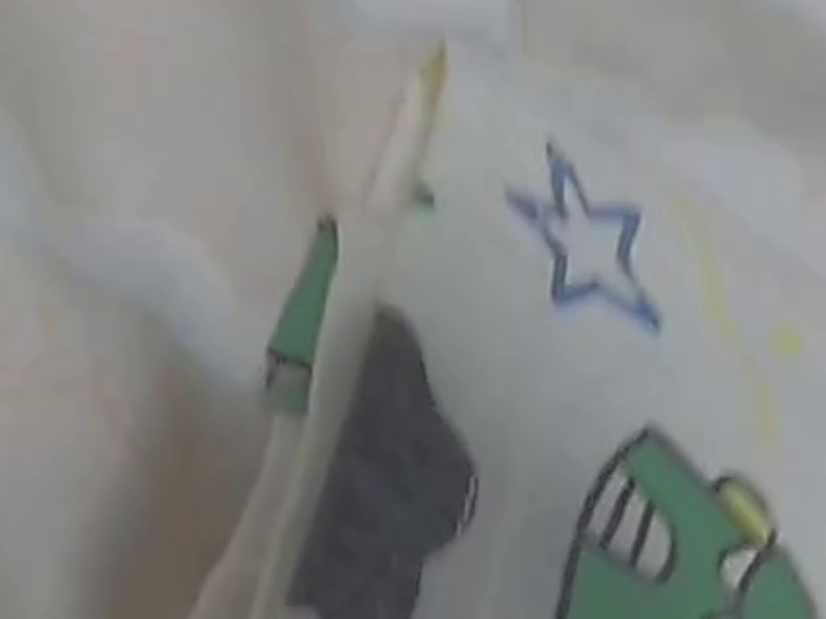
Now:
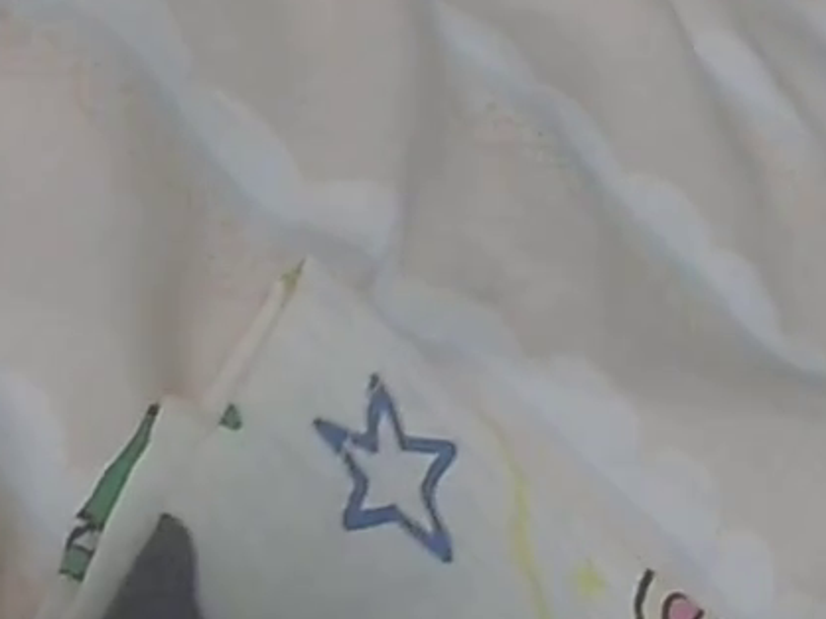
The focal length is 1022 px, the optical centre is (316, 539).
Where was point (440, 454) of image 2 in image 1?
[626, 220]
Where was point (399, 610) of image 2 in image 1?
[624, 385]
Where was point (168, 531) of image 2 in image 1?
[388, 324]
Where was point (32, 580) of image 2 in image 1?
[235, 431]
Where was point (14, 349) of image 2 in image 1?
[153, 197]
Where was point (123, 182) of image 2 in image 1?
[221, 7]
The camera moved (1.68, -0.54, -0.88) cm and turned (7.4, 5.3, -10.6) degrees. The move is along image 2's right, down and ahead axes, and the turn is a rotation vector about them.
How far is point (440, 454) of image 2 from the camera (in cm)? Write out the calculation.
In image 1: (626, 220)
Lens distortion: too large to triangulate
Depth: about 15.0 cm
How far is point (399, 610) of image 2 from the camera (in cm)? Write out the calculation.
In image 1: (624, 385)
Lens distortion: too large to triangulate
Depth: about 13.9 cm
